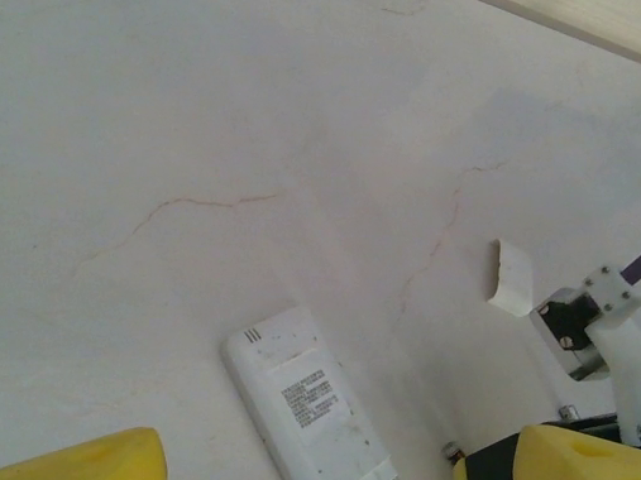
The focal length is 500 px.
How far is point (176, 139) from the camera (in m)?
0.30
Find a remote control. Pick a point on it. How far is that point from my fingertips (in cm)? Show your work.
Where the fingertips would meet: at (340, 451), depth ≈ 9.4 cm
Remote control: at (320, 432), depth ≈ 24.6 cm
Forward = object depth − fingertip depth = 24.6 − 9.4 = 15.2 cm
Right of the fingertips ≈ -0.7 cm
Down from the fingertips ≈ 4.7 cm
Straight-line distance = √(forward² + right² + down²) = √(15.2² + (-0.7)² + 4.7²) = 15.9 cm
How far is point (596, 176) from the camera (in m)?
0.50
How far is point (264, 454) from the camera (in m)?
0.25
